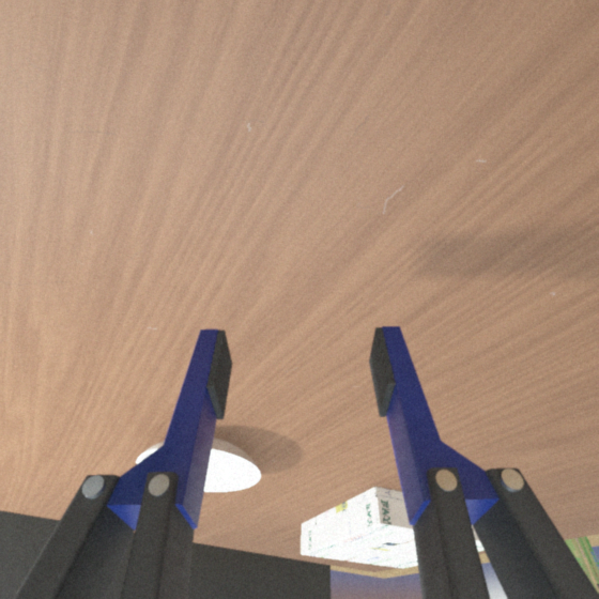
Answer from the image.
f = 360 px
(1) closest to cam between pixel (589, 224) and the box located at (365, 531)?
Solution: Pixel (589, 224)
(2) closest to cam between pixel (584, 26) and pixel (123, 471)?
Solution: Pixel (584, 26)
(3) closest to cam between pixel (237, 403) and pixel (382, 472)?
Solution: Pixel (237, 403)
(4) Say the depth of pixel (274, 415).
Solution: 25.4 cm
